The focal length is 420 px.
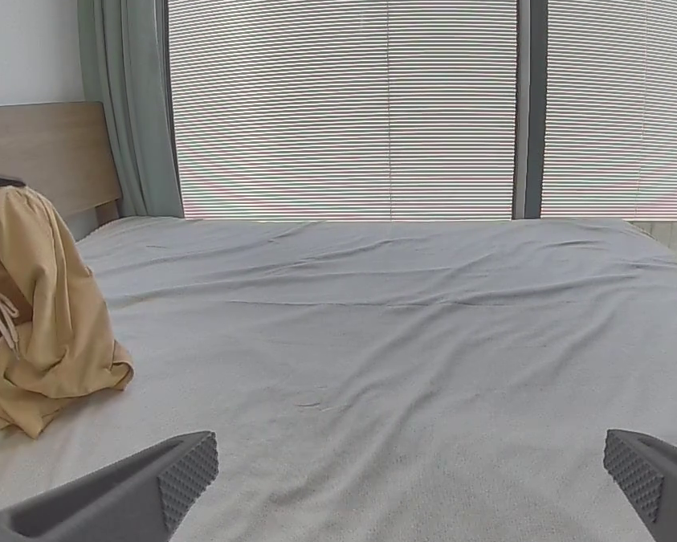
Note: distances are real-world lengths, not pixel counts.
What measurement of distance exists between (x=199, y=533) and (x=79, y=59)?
174.5 cm

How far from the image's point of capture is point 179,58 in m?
1.522

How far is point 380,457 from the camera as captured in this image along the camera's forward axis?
465mm

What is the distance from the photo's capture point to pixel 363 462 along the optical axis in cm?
46.1

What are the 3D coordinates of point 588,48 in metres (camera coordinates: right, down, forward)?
(0.869, -0.785, 1.167)

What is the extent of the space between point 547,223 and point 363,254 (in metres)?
0.668

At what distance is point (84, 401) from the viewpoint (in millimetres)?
593

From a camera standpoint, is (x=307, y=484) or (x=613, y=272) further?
(x=613, y=272)

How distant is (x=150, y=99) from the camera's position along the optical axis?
1.437 m

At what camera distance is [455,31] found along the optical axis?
132.7cm

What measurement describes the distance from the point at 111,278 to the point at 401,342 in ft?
2.573

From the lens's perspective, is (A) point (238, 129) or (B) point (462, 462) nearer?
(B) point (462, 462)

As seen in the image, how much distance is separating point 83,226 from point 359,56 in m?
1.213

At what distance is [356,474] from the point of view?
44.4 cm

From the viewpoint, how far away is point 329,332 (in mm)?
747

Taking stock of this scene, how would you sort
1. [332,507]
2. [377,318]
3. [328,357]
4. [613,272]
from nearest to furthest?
[332,507]
[328,357]
[377,318]
[613,272]

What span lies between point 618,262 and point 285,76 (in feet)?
4.315

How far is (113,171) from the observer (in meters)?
1.576

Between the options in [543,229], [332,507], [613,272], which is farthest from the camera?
[543,229]

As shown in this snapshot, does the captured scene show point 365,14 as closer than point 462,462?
No

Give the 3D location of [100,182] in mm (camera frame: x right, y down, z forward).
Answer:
(-935, -321, 1508)

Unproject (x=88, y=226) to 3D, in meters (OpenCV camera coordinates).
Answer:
(-0.970, -0.151, 1.503)

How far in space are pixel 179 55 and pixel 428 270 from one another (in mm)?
1333
